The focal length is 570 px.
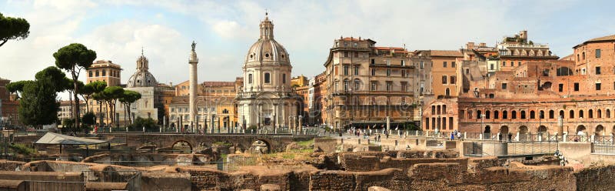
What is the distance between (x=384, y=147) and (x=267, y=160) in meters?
21.1

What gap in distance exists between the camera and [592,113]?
59.5m

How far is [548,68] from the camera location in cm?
7244

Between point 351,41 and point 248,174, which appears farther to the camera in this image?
point 351,41

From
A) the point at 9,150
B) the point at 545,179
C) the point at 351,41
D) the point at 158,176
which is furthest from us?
the point at 351,41

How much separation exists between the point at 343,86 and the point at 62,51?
34.9 meters

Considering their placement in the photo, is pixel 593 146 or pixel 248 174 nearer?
pixel 248 174

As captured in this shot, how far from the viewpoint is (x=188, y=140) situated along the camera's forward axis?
5797 centimetres

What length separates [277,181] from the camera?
16.3 m

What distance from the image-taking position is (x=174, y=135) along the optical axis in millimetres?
58156

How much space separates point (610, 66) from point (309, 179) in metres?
58.7

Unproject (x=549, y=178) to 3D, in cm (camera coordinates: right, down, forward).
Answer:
(824, 282, 1950)

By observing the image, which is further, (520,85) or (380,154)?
(520,85)

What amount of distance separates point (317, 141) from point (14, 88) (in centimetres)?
4214

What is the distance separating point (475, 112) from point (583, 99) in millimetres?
11039

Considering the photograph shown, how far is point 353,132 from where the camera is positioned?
62.0 m

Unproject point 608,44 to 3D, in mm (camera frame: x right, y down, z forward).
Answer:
(34005, -5776, 64625)

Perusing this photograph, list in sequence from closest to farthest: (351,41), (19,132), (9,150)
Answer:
(9,150)
(19,132)
(351,41)

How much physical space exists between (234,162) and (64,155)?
1091 cm

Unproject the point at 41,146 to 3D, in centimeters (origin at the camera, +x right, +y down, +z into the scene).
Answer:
(-1691, 325, 3631)

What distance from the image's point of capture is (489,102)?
64.5m

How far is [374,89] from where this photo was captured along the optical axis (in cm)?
7575

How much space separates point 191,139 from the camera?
58.3 metres
